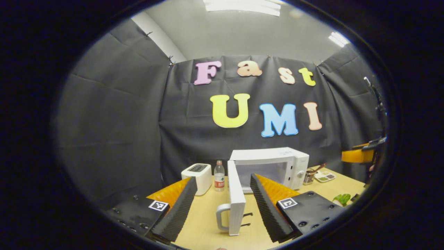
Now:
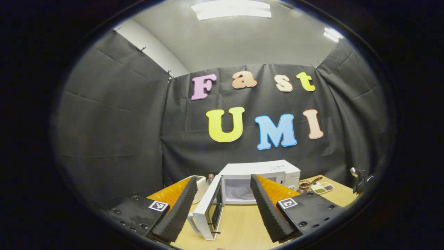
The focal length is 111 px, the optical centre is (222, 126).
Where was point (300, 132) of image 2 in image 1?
[301, 122]
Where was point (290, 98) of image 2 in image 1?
[292, 90]
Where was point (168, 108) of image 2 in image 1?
[169, 93]
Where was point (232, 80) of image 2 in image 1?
[237, 68]
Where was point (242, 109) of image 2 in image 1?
[247, 95]
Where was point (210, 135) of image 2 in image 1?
[214, 120]
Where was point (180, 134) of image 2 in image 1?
[181, 120]
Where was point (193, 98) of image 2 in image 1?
[195, 82]
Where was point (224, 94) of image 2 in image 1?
[229, 81]
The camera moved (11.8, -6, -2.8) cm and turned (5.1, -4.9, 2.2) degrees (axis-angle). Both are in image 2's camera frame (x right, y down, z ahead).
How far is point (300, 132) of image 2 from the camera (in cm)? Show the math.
In image 1: (301, 122)
Lens distortion: too large to triangulate
Depth ≈ 83.9 cm
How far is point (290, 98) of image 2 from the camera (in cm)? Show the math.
In image 1: (292, 90)
Lens distortion: too large to triangulate
Depth ≈ 93.7 cm
